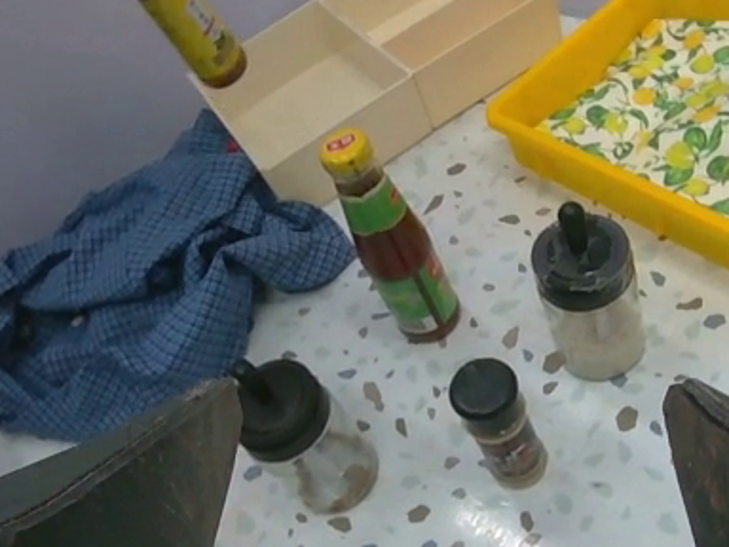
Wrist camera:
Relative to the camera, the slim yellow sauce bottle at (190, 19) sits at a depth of 58.5 cm.
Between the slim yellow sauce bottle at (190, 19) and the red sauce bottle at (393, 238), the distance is 23.6 cm.
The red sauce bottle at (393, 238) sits 50.7 cm from the camera.
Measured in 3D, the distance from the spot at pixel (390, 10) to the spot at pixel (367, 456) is 58.2 cm.
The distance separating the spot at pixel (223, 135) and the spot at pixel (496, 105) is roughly 31.3 cm.
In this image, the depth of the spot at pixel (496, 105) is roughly 64.5 cm.
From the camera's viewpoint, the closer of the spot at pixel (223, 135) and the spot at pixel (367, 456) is the spot at pixel (367, 456).
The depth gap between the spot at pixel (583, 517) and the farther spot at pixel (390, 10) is 44.4 cm.
